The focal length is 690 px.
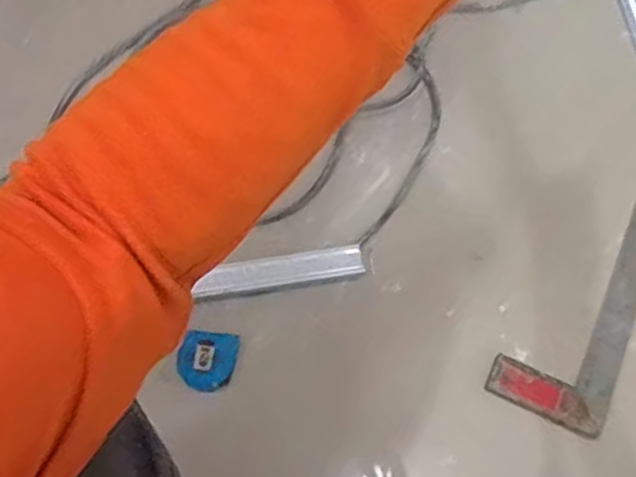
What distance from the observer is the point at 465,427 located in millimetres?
721

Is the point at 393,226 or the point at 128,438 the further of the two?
the point at 393,226

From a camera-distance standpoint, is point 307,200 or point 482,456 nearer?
point 482,456

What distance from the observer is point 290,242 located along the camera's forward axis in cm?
78.6

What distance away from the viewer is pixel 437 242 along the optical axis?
2.623 feet

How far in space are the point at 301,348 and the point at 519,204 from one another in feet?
1.01

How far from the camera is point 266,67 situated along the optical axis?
0.932 ft

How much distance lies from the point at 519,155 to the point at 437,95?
0.12m

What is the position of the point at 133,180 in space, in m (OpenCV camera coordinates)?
(-0.080, -0.025, 0.299)

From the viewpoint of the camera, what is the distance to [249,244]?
0.79 meters

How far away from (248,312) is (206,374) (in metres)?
0.08

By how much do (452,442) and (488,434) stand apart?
1.47 inches

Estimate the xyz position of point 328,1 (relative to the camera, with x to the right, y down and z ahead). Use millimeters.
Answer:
(4, -95, 278)

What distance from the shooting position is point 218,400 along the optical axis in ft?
2.35

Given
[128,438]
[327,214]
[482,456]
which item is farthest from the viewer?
[327,214]

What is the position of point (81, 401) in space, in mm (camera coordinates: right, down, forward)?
(-97, 67, 281)

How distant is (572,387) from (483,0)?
0.50 metres

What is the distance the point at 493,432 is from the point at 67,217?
55.5 cm

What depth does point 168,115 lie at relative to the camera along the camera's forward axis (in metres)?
0.29

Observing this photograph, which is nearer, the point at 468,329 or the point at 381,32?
the point at 381,32

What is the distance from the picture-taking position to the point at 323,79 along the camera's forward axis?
296 mm

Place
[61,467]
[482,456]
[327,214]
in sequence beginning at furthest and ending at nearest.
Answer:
[327,214] > [482,456] > [61,467]

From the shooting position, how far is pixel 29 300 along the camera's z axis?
0.865 ft
